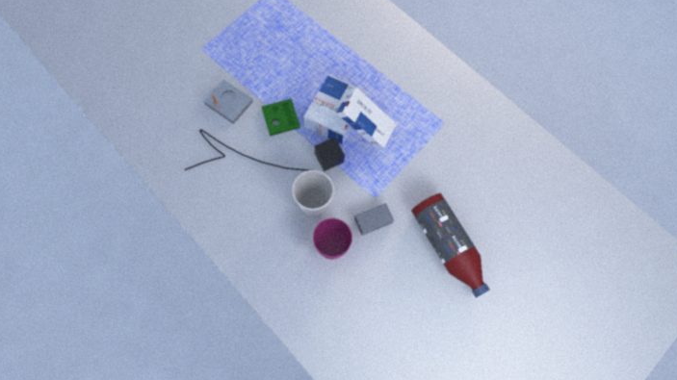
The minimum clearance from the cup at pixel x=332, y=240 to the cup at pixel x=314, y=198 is 1.9 cm.
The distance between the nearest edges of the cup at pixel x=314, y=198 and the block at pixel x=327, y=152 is 3.3 cm.
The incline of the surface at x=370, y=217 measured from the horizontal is 0°.
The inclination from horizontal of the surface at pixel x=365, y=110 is 37°.
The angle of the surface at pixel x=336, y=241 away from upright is 90°.
